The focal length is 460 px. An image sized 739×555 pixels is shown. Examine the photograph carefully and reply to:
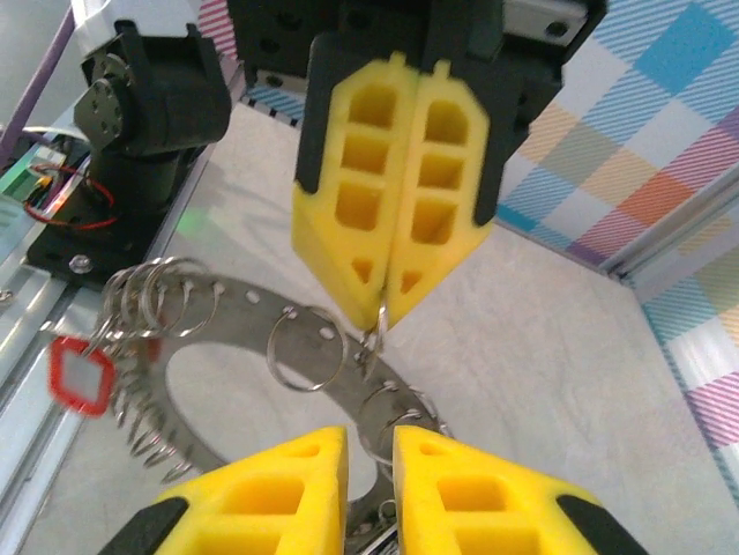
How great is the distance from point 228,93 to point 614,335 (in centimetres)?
60.5

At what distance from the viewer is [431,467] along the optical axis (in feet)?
0.236

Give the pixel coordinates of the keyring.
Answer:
(210, 312)

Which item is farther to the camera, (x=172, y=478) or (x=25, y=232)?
(x=25, y=232)

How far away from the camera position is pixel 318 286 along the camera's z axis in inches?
17.09

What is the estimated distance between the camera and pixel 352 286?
0.108 meters

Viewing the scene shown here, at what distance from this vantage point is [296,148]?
553mm

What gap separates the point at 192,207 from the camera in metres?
0.419

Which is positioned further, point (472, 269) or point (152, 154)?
point (472, 269)

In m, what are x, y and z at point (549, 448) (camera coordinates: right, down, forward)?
(0.185, 0.169, 0.451)

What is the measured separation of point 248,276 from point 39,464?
0.655 feet

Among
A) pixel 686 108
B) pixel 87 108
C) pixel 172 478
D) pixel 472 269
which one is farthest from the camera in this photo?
pixel 686 108

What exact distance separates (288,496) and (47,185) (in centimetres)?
37.9

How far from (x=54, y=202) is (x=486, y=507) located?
388 millimetres

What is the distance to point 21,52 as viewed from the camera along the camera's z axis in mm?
432

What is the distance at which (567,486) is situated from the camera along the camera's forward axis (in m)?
0.066

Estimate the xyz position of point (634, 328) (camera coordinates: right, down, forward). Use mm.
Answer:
(417, 77, 695)

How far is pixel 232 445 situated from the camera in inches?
12.13
